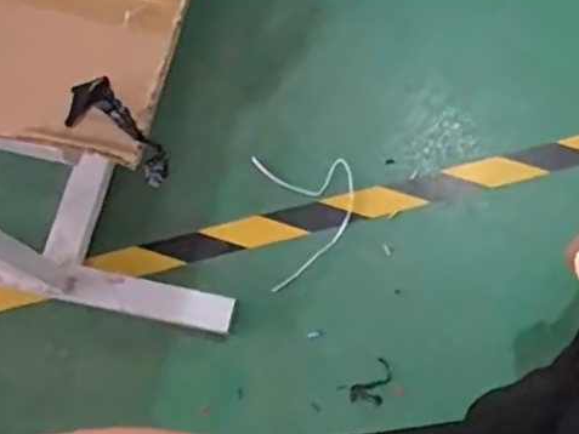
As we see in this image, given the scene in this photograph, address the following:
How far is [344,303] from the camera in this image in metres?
1.01

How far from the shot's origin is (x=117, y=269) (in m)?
1.03

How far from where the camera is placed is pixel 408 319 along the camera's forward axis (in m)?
1.01

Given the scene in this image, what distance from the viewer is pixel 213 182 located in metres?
1.06

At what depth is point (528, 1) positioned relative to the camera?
1021 millimetres

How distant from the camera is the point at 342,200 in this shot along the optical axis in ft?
3.44

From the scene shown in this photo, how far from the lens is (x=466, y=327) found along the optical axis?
1018 mm

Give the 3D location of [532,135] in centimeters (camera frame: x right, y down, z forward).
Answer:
(34.1, -11.5, 106.2)

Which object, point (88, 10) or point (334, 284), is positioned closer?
point (88, 10)

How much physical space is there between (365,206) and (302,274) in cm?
12.7

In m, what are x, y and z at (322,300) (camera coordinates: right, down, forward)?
(0.043, 0.110, 1.015)

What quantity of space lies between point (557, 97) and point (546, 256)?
0.742 feet

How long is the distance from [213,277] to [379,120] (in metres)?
0.31

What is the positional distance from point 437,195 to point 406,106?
13.2cm

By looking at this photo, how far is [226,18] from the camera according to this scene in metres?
1.00

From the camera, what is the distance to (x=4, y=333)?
1020 millimetres

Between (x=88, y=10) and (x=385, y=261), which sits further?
(x=385, y=261)

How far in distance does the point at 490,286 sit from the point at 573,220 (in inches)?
5.71

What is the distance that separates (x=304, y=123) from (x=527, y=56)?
323 mm

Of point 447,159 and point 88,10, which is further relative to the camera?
point 447,159

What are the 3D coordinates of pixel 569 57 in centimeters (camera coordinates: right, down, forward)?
(38.9, -22.2, 104.5)
